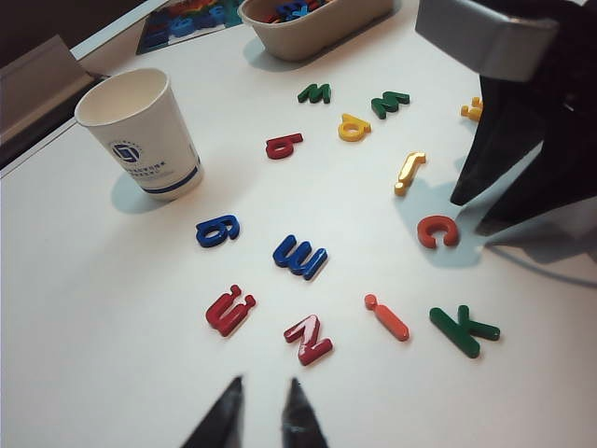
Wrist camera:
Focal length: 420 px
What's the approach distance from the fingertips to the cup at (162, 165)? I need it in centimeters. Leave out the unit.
24
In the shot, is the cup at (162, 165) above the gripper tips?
yes
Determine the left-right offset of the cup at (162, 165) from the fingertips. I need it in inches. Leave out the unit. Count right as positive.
-4
